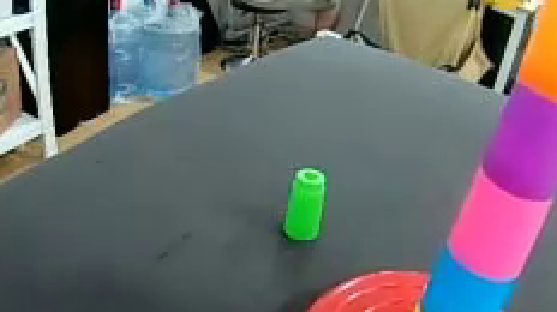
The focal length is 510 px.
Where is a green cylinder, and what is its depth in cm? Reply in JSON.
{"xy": [308, 186], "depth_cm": 38.4}
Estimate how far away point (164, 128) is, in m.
0.529
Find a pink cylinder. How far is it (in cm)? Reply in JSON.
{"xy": [495, 231], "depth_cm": 21.4}
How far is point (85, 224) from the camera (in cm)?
38.5
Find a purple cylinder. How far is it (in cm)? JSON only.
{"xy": [534, 147], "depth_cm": 18.8}
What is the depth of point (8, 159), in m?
1.609
